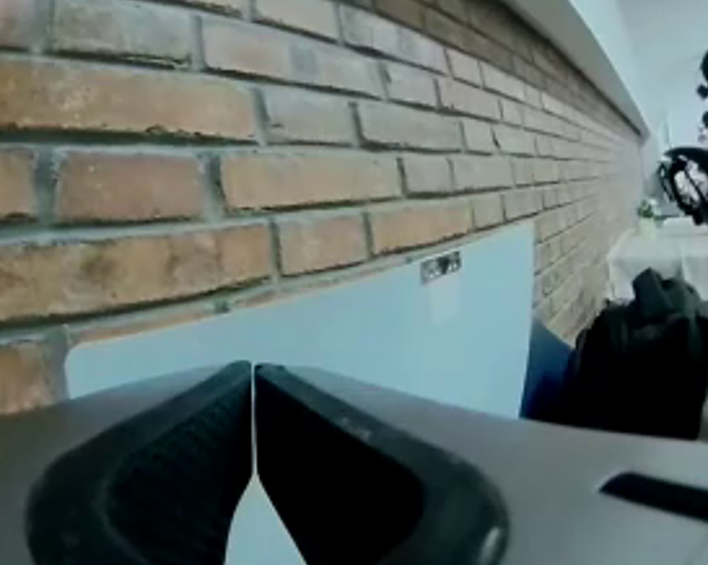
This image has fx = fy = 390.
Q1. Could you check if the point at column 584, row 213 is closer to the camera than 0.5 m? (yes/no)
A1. No.

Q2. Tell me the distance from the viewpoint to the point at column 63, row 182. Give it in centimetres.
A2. 19.0 cm.

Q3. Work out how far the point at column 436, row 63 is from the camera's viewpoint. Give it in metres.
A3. 0.512 m.

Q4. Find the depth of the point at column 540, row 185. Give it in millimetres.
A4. 834 mm.

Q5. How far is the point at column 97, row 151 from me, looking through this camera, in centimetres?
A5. 20.3 cm.

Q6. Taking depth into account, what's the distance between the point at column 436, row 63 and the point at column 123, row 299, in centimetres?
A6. 51.0 cm.

